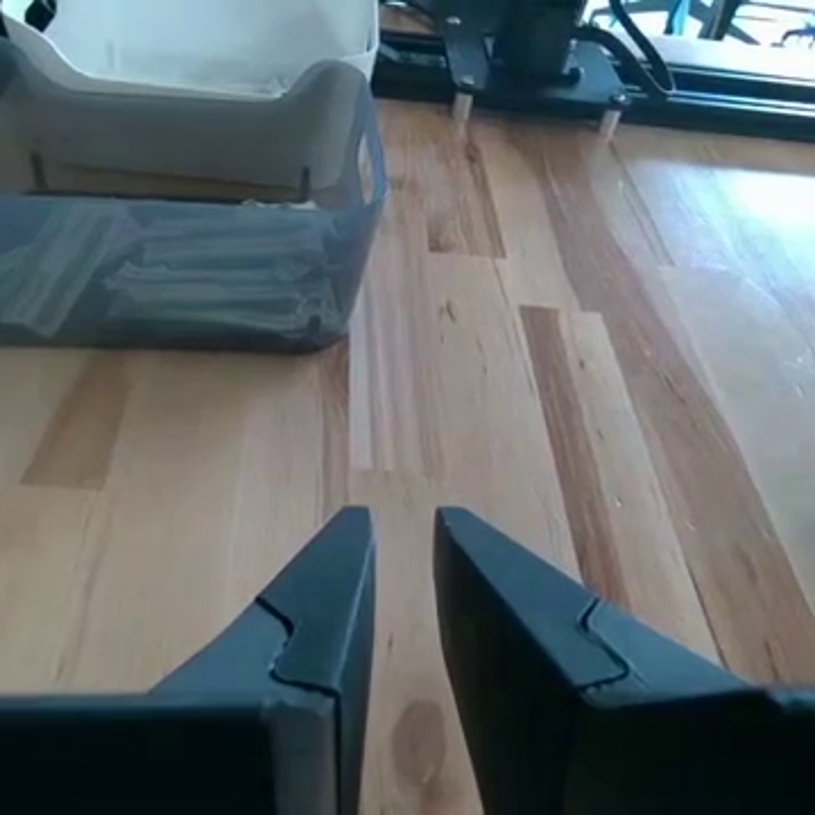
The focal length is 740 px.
Query: Teleop check — nudging the hand 8 cm forward, would it still be short of the grey bin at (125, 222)?
Result: yes
Query: which direction should the robot hand go, and how much, to face the grey bin straight on
Measure in cm. Roughly is fine. Answer in a sentence.
Result: Jog 9 cm left and 2 cm up.
